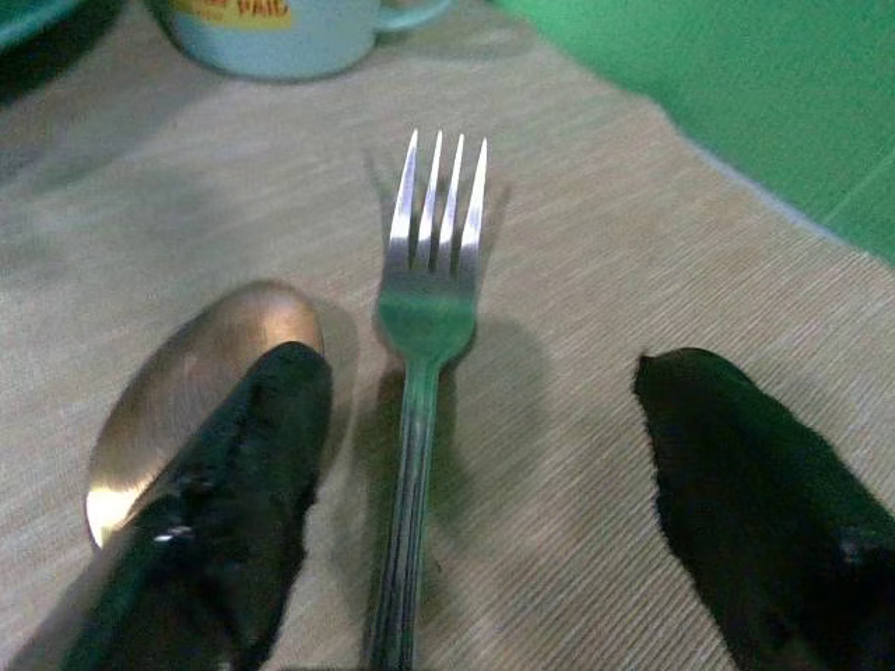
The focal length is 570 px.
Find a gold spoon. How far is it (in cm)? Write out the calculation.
Location: (190, 373)
Endpoints: (88, 483), (302, 295)
Size in the image = sqrt((302 - 88)^2 + (483 - 295)^2) = 285 px
Actual size ≈ 6.2 cm
Distance from the camera = focal length * actual size / size in the image = 570 * 6.2 / 285 = 12.4 cm
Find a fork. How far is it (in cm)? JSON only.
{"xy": [427, 292], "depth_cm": 15.2}
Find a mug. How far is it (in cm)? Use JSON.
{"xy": [246, 38], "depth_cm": 18.5}
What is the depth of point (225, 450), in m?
0.07
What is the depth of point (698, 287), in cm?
17.5
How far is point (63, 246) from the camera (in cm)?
14.6
